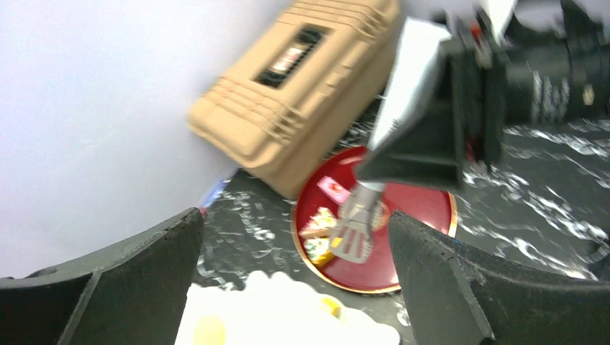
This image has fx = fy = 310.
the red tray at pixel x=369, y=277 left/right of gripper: Right.
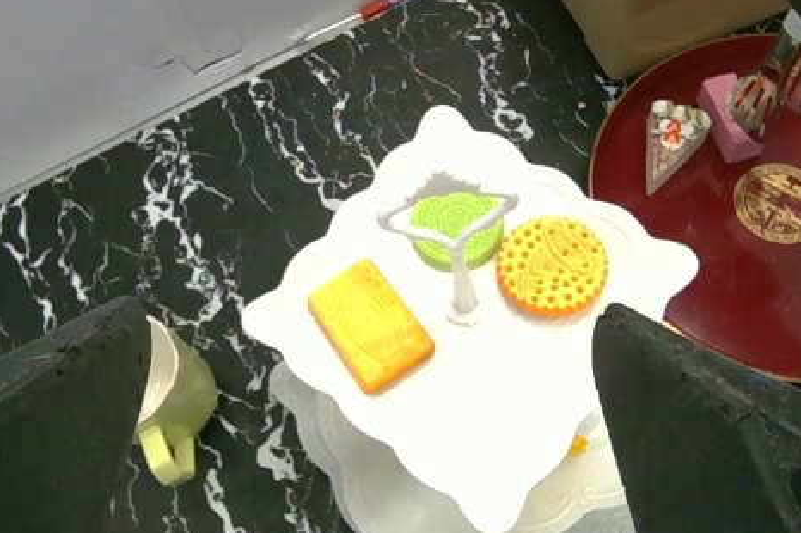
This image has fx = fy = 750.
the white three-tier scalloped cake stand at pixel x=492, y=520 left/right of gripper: Right.
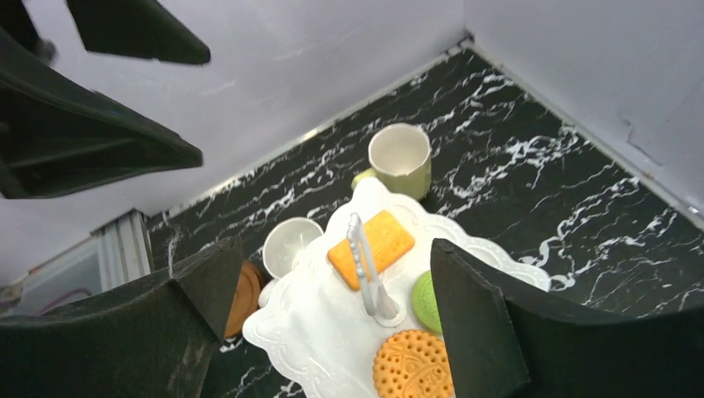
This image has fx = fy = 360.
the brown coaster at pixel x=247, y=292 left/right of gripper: Left.
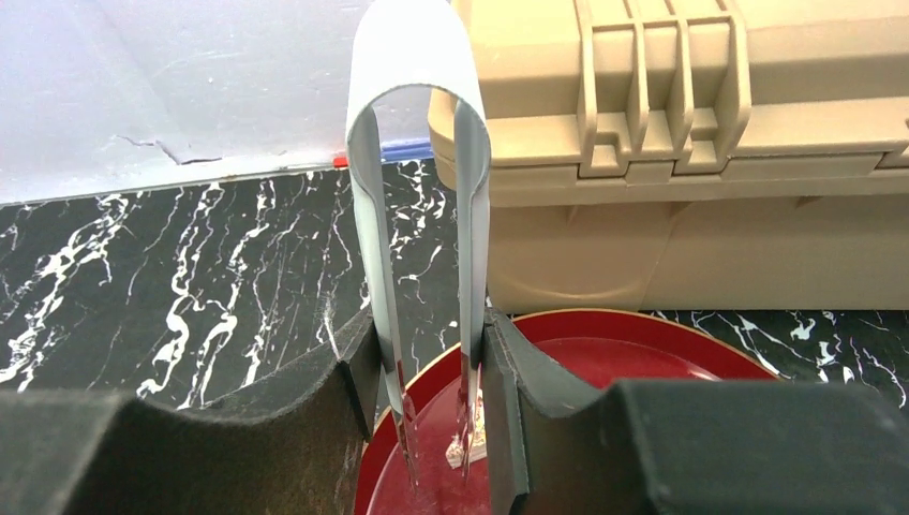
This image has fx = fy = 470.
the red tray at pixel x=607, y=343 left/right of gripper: Right.
